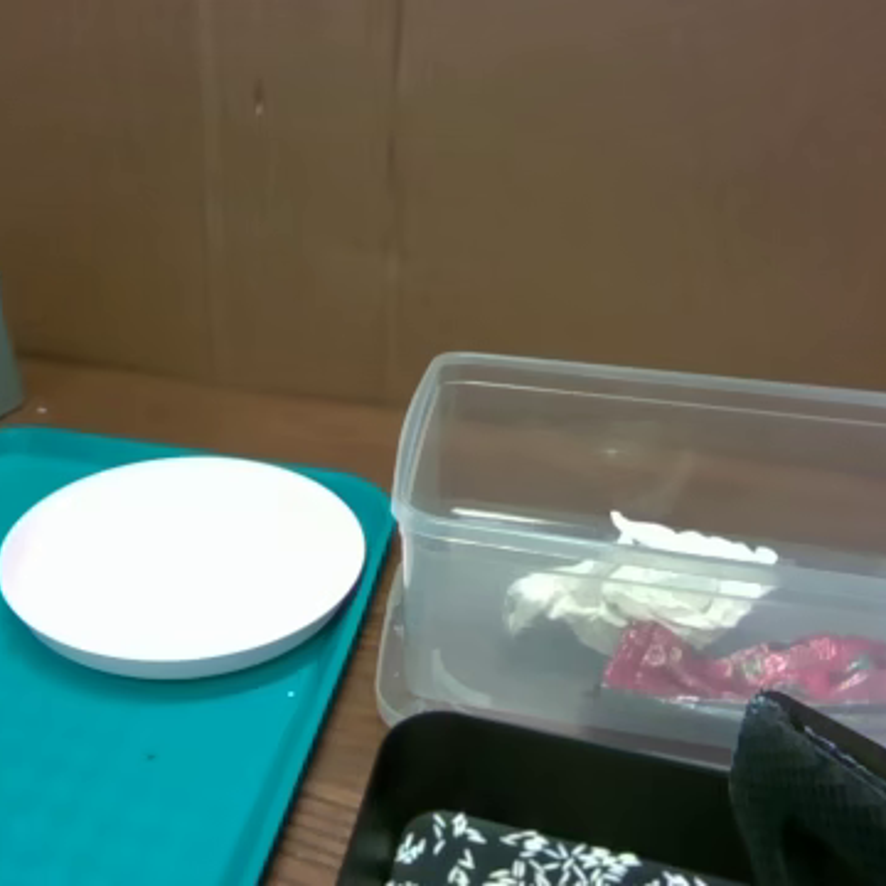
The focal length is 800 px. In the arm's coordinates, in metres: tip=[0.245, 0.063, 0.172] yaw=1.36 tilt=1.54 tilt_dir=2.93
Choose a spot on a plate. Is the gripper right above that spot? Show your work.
Plate: pixel (185, 564)
Going straight down, the gripper lands: below the picture
Gap right in the picture ≈ -0.083 m
Gap up in the picture ≈ 0.284 m
Picture right, in the arm's axes = (cos(yaw), sin(yaw)) = (cos(1.36), sin(1.36)) = (0.209, 0.978)
Picture up, in the arm's axes = (-sin(yaw), cos(yaw)) = (-0.978, 0.209)
Move = gap right × picture right + gap up × picture up = -0.083 × (0.209, 0.978) + 0.284 × (-0.978, 0.209) = (-0.295, -0.022) m
New position = tip + move = (0.245, 0.063) + (-0.295, -0.022) = (-0.050, 0.041) m
Length of the move = √((-0.295)² + (-0.022)²) = 0.296 m
Lined up (within 0.02 m)? 0.296 ≥ 0.02, so no
